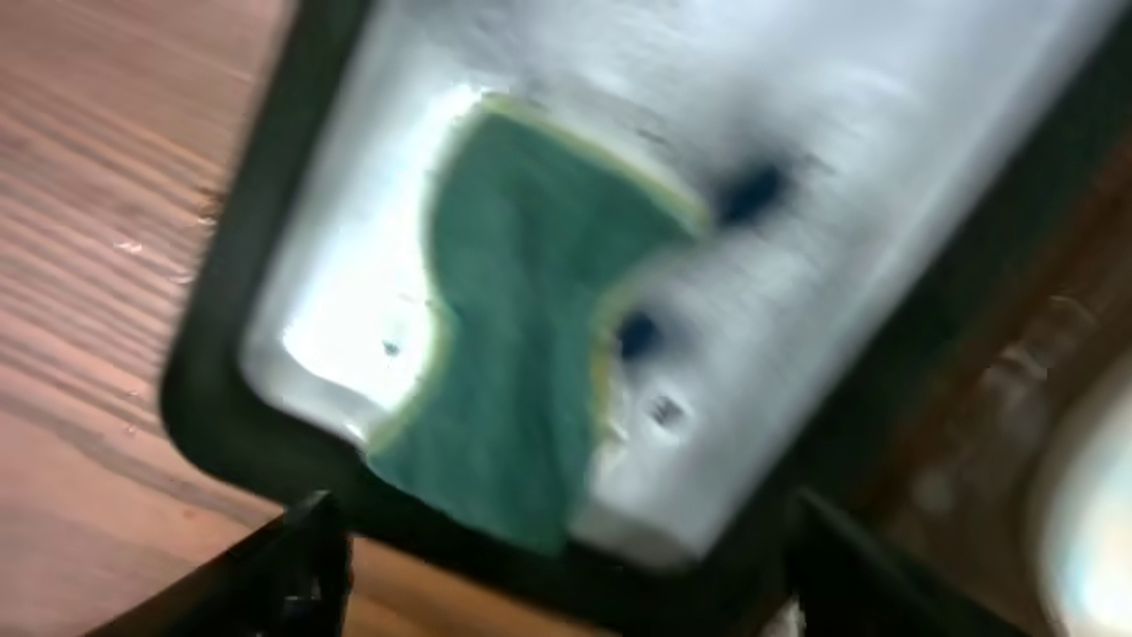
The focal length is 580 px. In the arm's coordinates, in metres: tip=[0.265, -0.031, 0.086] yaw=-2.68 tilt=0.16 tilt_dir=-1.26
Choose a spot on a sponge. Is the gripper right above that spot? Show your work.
Sponge: at (522, 337)
Where the gripper would land: (558, 369)
Gap right in the image: about -0.009 m
Gap up in the image: about 0.010 m
Image right, in the arm's axes = (cos(yaw), sin(yaw)) = (cos(-2.68), sin(-2.68)) = (-0.895, -0.445)
Image up, in the arm's axes = (-sin(yaw), cos(yaw)) = (0.445, -0.895)
Move = gap right * image right + gap up * image up = -0.009 * (-0.895, -0.445) + 0.010 * (0.445, -0.895) = (0.013, -0.005) m
Target = tip + move = (0.265, -0.031) + (0.013, -0.005) = (0.278, -0.036) m
Length of the move = sqrt(0.013^2 + (-0.005)^2) = 0.014 m
Lined up (within 0.02 m)? 0.014 < 0.02, so yes
